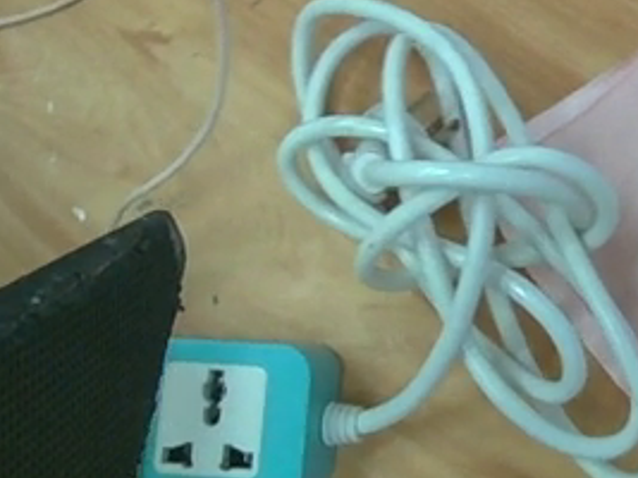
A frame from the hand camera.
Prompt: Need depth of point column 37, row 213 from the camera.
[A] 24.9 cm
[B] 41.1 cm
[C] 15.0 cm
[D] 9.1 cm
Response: B

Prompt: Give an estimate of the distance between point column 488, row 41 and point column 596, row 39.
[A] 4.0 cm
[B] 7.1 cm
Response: A

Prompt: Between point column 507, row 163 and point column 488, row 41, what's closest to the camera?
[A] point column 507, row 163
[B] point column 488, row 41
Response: A

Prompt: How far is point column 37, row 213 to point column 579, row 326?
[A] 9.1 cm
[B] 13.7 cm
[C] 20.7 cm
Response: C

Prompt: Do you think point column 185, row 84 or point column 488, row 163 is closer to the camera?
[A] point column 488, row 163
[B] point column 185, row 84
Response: A

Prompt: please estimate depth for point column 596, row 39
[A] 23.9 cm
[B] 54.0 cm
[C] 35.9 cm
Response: C

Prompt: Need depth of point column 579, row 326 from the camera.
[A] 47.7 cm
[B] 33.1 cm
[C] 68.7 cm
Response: B

